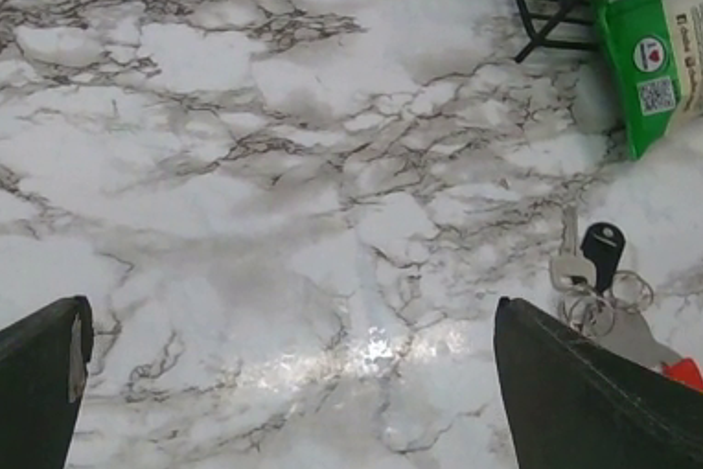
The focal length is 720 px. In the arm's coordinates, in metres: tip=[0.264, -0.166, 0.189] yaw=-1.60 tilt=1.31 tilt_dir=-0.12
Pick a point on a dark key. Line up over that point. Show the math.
Dark key: pixel (604, 241)
Going straight down, the gripper lands at: (173, 436)
Gap right in the picture ≈ 0.230 m
Gap up in the picture ≈ 0.116 m
Picture right, in the arm's axes = (cos(yaw), sin(yaw)) = (cos(-1.60), sin(-1.60)) = (-0.029, -1.000)
Picture up, in the arm's axes = (-sin(yaw), cos(yaw)) = (1.000, -0.029)
Move = gap right · picture right + gap up · picture up = 0.230 · (-0.029, -1.000) + 0.116 · (1.000, -0.029) = (0.109, -0.233) m
New position = tip + move = (0.264, -0.166) + (0.109, -0.233) = (0.373, -0.399) m
Length of the move = √(0.109² + (-0.233)²) = 0.257 m
Already lined up (within 0.02 m)? 0.257 ≥ 0.02, so no
